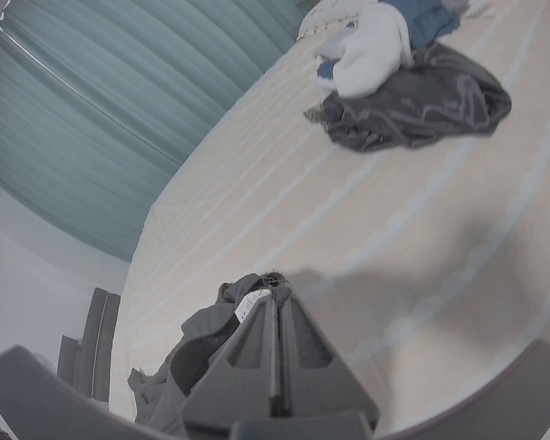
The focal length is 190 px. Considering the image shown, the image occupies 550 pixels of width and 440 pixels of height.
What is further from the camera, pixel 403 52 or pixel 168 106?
pixel 168 106

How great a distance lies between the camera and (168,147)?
132.0 centimetres

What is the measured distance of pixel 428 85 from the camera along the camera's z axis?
13.7 centimetres

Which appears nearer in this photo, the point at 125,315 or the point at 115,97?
the point at 125,315

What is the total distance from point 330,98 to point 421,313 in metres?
0.282

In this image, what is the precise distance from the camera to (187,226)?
529 mm

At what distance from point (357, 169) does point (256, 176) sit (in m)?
0.218

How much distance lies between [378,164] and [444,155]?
7.5cm

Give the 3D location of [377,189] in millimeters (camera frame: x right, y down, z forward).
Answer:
(113, -32, 191)

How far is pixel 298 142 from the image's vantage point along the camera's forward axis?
32.9 centimetres

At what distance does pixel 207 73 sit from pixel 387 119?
1381 mm

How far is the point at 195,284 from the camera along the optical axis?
35.8 centimetres

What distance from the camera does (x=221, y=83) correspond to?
1105 millimetres

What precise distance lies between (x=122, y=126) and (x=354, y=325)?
1.744 metres

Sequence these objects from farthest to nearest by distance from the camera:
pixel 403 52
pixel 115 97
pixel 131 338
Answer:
1. pixel 115 97
2. pixel 131 338
3. pixel 403 52

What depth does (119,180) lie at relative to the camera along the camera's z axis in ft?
4.480

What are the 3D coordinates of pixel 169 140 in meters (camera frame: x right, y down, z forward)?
(-0.849, -0.615, 1.288)

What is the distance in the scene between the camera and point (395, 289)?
0.143 meters

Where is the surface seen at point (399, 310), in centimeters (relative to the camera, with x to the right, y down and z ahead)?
(10.3, 7.8, 13.3)

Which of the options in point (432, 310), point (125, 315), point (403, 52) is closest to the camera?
point (432, 310)

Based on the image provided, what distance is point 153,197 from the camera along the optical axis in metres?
1.583

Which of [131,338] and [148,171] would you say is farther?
[148,171]

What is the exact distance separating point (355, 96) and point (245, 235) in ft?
0.880
